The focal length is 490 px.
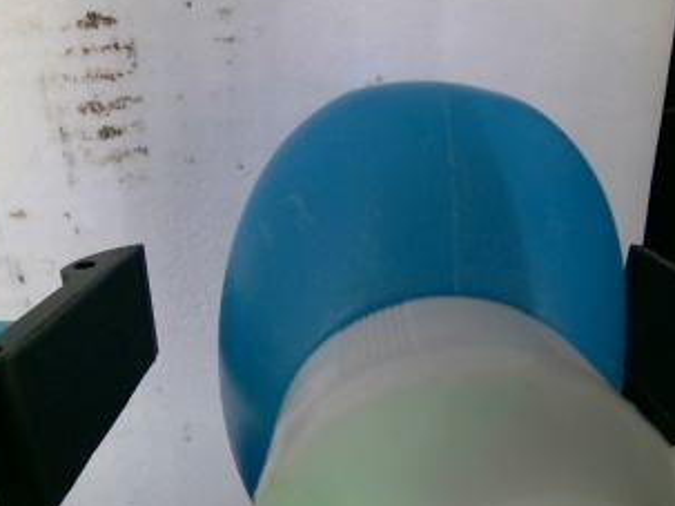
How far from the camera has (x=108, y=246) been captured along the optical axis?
0.23m

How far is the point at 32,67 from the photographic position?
205 mm

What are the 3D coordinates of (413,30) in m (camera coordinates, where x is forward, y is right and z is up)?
(0.197, 0.031, 0.091)

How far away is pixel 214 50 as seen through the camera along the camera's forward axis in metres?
0.20

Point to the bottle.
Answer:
(424, 208)

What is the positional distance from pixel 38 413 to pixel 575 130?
214mm

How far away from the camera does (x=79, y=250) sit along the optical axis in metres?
0.23

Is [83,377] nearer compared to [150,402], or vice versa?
[83,377]

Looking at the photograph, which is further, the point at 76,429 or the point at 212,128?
the point at 212,128

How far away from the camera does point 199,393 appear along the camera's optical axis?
0.805ft

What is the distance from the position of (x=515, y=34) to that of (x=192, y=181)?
151 mm

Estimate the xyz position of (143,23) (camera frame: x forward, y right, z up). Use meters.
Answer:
(0.199, -0.080, 0.095)

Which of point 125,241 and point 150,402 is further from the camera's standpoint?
point 150,402

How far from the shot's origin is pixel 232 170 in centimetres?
21.5

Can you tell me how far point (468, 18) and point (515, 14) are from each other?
0.02m

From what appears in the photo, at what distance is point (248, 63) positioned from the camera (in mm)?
202

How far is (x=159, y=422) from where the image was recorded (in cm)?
25.1

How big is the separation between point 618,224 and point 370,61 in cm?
13.2
